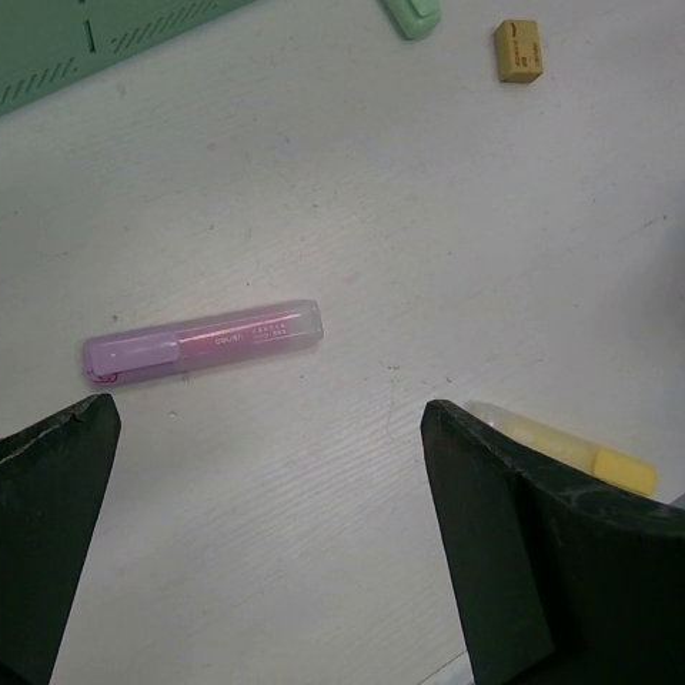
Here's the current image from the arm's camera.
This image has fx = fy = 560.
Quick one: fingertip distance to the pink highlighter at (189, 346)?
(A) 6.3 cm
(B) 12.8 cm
B

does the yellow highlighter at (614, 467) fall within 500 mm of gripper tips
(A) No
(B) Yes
B

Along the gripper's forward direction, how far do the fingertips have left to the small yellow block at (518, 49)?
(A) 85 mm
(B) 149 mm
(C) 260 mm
C

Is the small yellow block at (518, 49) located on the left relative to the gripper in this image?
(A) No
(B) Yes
A

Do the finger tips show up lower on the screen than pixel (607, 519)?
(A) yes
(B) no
B

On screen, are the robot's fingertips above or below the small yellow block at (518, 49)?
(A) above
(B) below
B

